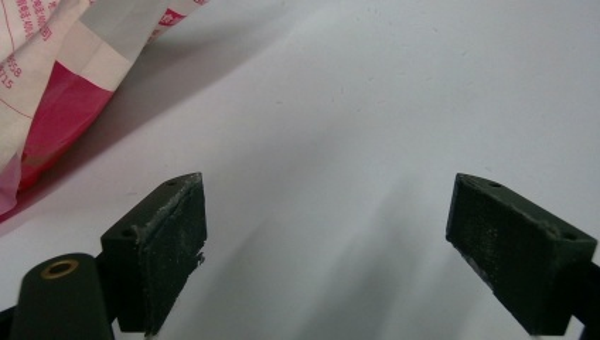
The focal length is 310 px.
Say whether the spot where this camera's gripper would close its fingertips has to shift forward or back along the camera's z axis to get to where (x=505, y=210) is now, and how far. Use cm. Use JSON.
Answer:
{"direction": "back", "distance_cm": 3.8}

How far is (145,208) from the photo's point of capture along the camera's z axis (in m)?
0.073

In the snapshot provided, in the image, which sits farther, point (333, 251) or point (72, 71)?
point (333, 251)

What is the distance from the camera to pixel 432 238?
0.438 ft

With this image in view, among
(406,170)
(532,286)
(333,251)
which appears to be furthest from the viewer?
(406,170)

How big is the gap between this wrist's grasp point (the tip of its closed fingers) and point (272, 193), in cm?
3.5

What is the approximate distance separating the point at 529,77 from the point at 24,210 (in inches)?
10.89

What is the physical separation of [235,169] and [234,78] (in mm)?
60

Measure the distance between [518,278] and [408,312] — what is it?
0.181 feet

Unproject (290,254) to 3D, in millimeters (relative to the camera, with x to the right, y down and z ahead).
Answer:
(-4, 35, 127)

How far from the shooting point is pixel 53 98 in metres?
0.099

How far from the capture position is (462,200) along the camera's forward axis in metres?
0.091

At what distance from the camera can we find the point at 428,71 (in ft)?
0.609

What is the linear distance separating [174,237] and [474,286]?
0.384 feet

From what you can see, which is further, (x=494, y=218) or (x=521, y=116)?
(x=521, y=116)

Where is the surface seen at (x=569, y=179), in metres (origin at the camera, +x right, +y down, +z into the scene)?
(0.135, 0.004, 0.153)

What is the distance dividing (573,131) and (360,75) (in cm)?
12.2

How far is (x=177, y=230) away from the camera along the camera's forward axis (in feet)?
0.258

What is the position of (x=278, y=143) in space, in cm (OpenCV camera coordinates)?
(-1.1, -1.3, 15.3)

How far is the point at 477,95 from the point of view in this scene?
0.582 feet

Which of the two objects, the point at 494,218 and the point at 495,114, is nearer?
the point at 494,218

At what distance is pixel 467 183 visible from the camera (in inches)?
3.49

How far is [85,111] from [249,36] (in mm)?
113

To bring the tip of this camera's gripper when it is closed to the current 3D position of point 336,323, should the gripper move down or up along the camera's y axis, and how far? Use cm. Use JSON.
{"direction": "down", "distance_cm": 5.0}

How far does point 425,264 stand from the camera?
0.419 feet

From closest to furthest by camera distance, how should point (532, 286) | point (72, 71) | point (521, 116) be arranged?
point (532, 286)
point (72, 71)
point (521, 116)

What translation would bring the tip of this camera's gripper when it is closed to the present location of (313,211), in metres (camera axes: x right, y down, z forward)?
(-0.004, 0.011, 0.023)
